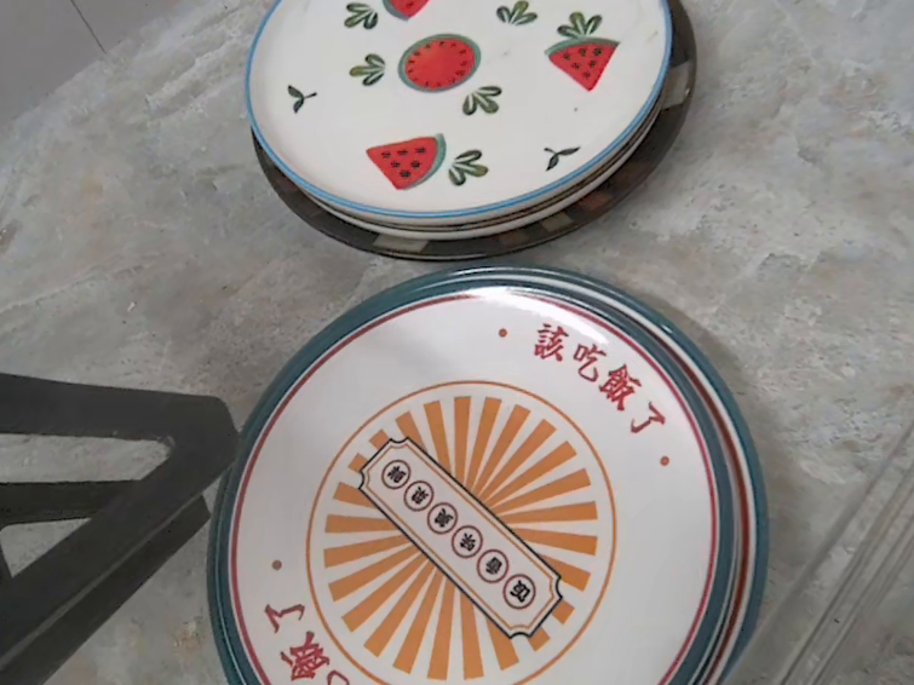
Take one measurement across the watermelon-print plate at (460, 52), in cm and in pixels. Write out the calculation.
Physical size ≈ 20.4 cm
Edges: (248, 67), (666, 67)
Size in pixels = 666 - 248 = 418 px
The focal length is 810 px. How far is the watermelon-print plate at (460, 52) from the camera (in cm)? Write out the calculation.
Distance = focal length · physical size / size in pixels = 810 · 20.4 / 418 = 39.5 cm
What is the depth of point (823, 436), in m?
0.321
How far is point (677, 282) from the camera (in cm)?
36.4
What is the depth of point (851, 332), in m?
0.341
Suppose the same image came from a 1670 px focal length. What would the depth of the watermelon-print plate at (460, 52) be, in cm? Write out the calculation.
Distance = focal length · physical size / size in pixels = 1670 · 20.4 / 418 = 81.5 cm
